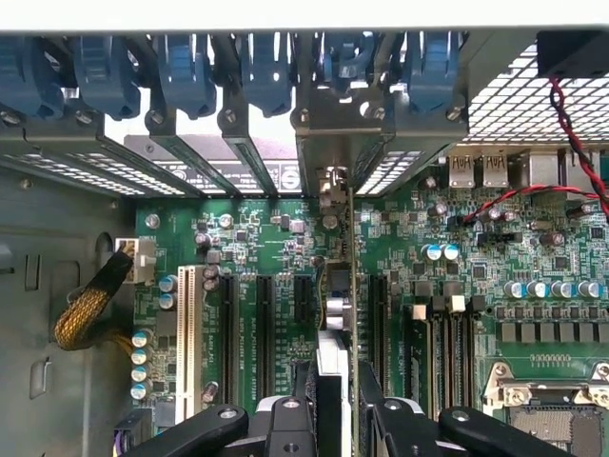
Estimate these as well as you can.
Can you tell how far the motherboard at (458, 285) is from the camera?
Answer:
21 cm
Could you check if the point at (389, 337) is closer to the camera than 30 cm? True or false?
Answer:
True
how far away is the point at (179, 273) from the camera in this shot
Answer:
20 cm
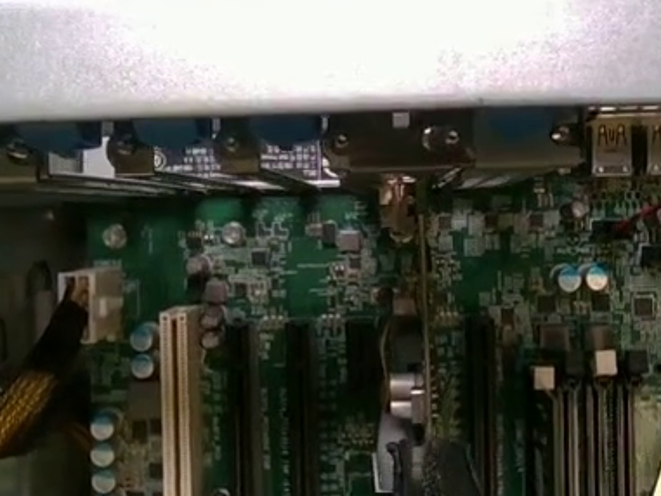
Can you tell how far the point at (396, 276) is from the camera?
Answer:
24 cm
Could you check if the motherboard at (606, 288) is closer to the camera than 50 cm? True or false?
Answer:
True
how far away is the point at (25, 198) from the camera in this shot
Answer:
21 cm
